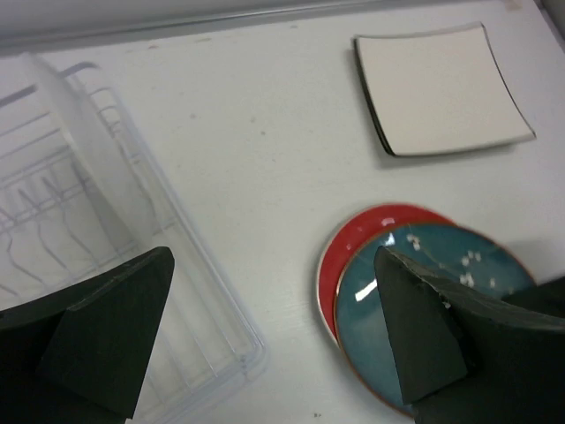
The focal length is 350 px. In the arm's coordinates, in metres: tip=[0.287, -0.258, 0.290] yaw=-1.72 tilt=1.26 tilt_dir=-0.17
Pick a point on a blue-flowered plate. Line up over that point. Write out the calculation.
Blue-flowered plate: at (460, 253)
Going straight down, the gripper lands at: (269, 317)
Gap right in the image ≈ 0.227 m
Gap up in the image ≈ 0.069 m
Image right, in the arm's axes = (cos(yaw), sin(yaw)) = (cos(-1.72), sin(-1.72)) = (-0.149, -0.989)
Image up, in the arm's axes = (-sin(yaw), cos(yaw)) = (0.989, -0.149)
Move = gap right · image right + gap up · image up = 0.227 · (-0.149, -0.989) + 0.069 · (0.989, -0.149) = (0.034, -0.235) m
New position = tip + move = (0.287, -0.258) + (0.034, -0.235) = (0.321, -0.493) m
Length of the move = √(0.034² + (-0.235)²) = 0.237 m
Lined up before the move (within 0.02 m)? 0.237 ≥ 0.02, so no
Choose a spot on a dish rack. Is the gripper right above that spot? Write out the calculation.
Dish rack: at (65, 234)
Going straight down, the gripper lands at: (269, 317)
Gap right in the image ≈ -0.262 m
Gap up in the image ≈ 0.103 m
Image right, in the arm's axes = (cos(yaw), sin(yaw)) = (cos(-1.72), sin(-1.72)) = (-0.149, -0.989)
Image up, in the arm's axes = (-sin(yaw), cos(yaw)) = (0.989, -0.149)
Move = gap right · image right + gap up · image up = -0.262 · (-0.149, -0.989) + 0.103 · (0.989, -0.149) = (0.141, 0.244) m
New position = tip + move = (0.287, -0.258) + (0.141, 0.244) = (0.428, -0.014) m
Length of the move = √(0.141² + 0.244²) = 0.282 m
Lined up (within 0.02 m)? 0.282 ≥ 0.02, so no
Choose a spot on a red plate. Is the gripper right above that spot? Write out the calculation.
Red plate: at (372, 221)
Going straight down, the gripper lands at: (269, 317)
Gap right in the image ≈ 0.126 m
Gap up in the image ≈ 0.111 m
Image right, in the arm's axes = (cos(yaw), sin(yaw)) = (cos(-1.72), sin(-1.72)) = (-0.149, -0.989)
Image up, in the arm's axes = (-sin(yaw), cos(yaw)) = (0.989, -0.149)
Move = gap right · image right + gap up · image up = 0.126 · (-0.149, -0.989) + 0.111 · (0.989, -0.149) = (0.091, -0.141) m
New position = tip + move = (0.287, -0.258) + (0.091, -0.141) = (0.378, -0.399) m
Length of the move = √(0.091² + (-0.141)²) = 0.168 m
Lined up (within 0.02 m)? 0.168 ≥ 0.02, so no
